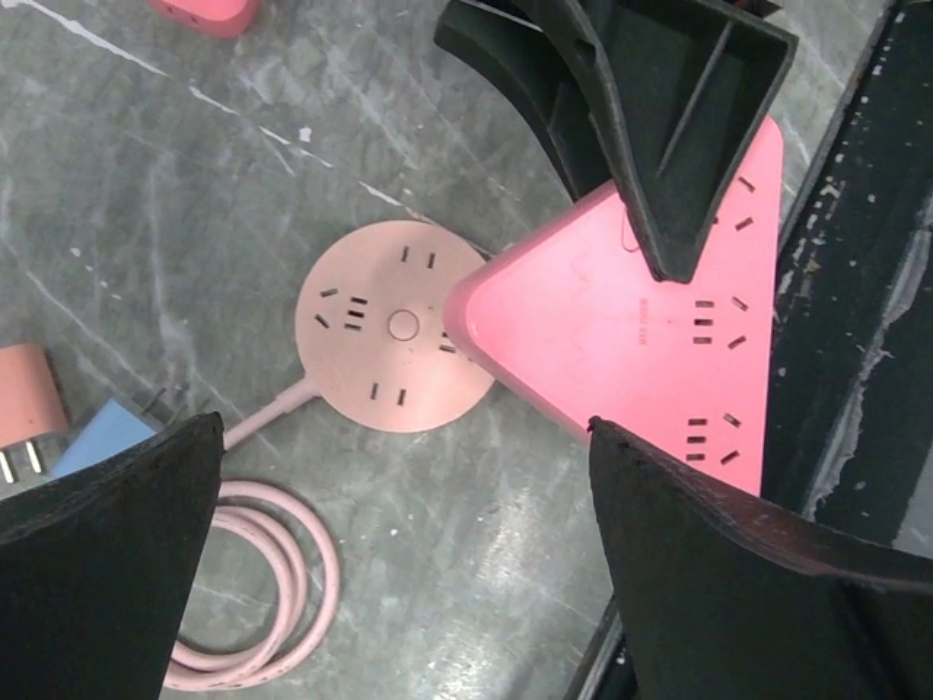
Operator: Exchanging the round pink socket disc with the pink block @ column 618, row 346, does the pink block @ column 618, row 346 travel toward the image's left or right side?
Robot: Left.
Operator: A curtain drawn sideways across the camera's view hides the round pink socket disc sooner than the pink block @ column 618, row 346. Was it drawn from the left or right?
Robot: Left.
